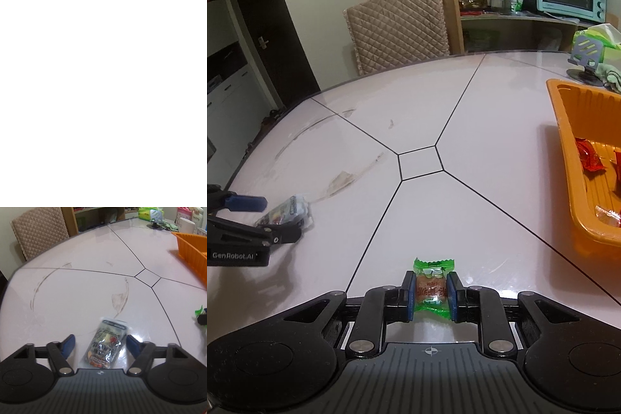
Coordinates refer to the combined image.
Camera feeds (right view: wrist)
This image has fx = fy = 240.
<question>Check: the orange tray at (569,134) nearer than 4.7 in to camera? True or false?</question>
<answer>False</answer>
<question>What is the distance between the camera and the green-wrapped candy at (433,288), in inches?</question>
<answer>5.3 in</answer>
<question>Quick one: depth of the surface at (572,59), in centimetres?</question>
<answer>31.8 cm</answer>
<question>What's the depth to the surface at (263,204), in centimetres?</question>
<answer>24.6 cm</answer>
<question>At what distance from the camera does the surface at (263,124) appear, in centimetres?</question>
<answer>225.6 cm</answer>
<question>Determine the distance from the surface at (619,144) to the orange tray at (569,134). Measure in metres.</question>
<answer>0.152 m</answer>
